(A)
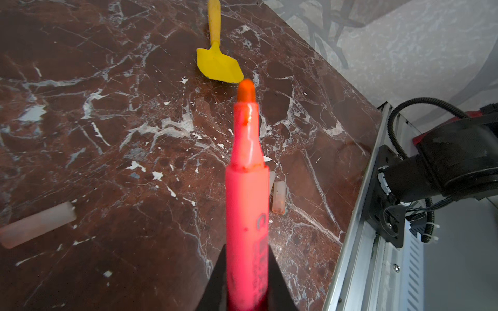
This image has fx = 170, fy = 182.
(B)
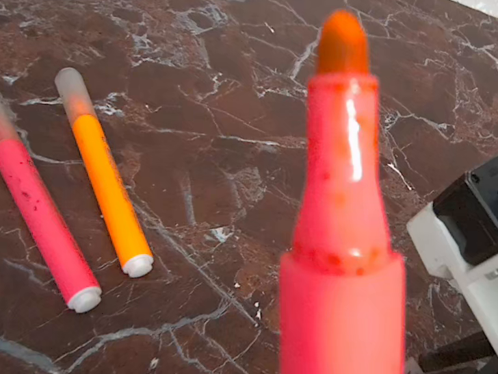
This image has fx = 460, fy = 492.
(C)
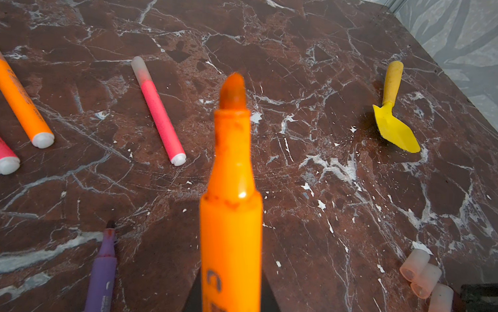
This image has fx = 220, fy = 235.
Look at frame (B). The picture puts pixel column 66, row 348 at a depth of 240 mm.
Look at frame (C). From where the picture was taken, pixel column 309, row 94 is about 347 mm away.
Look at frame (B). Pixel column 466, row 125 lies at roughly 411 mm from the camera.
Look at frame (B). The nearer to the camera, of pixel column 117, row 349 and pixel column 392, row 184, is pixel column 117, row 349.
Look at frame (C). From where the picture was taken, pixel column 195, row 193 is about 212 mm away.
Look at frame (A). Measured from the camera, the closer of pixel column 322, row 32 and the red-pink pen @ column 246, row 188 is the red-pink pen @ column 246, row 188.
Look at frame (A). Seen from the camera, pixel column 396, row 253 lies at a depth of 259 mm.
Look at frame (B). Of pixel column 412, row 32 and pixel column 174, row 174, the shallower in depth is pixel column 174, row 174.
